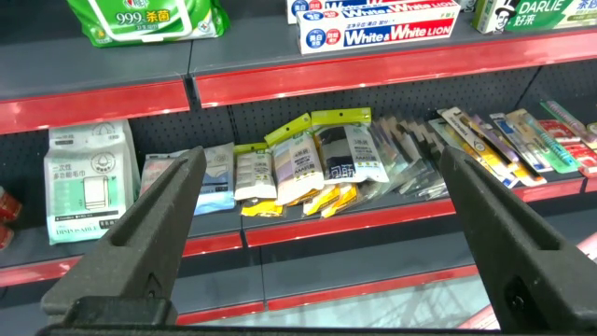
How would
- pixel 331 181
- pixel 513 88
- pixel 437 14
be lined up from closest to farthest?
1. pixel 437 14
2. pixel 331 181
3. pixel 513 88

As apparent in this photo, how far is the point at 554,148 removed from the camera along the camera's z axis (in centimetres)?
82.4

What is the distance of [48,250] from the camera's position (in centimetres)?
69.2

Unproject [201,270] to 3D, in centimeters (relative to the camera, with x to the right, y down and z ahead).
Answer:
(-31.6, 34.5, 103.7)

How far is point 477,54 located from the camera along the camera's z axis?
424mm

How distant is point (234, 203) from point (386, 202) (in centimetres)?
35.5

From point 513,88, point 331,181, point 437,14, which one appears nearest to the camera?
point 437,14

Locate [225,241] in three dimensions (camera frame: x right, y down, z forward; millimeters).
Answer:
(-163, 171, 714)

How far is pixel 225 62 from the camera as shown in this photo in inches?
15.82

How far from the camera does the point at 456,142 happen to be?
0.813 meters

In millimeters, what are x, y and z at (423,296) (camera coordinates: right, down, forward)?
(470, 472, 1126)

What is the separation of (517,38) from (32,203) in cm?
107.4

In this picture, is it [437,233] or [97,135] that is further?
[437,233]

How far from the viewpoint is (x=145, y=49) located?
440 mm

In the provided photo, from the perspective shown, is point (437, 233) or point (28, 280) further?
point (437, 233)

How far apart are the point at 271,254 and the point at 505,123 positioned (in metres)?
0.834

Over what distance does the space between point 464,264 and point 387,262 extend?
0.812ft

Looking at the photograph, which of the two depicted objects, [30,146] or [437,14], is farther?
[30,146]

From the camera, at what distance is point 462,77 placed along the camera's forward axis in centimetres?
83.9

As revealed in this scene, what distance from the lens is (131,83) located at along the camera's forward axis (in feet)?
1.272

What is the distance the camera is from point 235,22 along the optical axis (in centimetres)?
48.2

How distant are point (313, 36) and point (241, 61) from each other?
0.098m

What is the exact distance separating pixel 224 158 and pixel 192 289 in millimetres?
496
